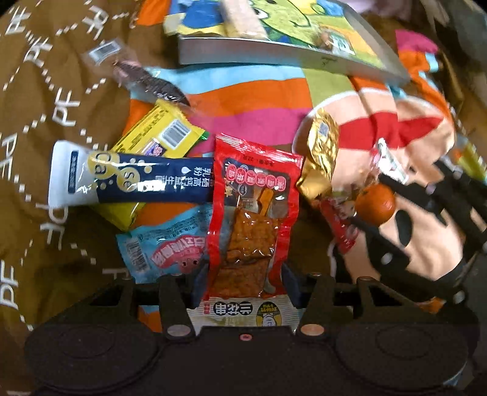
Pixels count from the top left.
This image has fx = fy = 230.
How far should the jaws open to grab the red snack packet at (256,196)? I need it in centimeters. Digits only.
6.2
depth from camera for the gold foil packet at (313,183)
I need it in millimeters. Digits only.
198
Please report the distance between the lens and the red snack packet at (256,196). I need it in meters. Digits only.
0.164
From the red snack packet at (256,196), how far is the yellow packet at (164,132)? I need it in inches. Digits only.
3.5
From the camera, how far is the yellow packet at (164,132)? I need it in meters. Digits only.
0.166
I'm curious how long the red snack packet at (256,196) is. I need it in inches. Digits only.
4.4
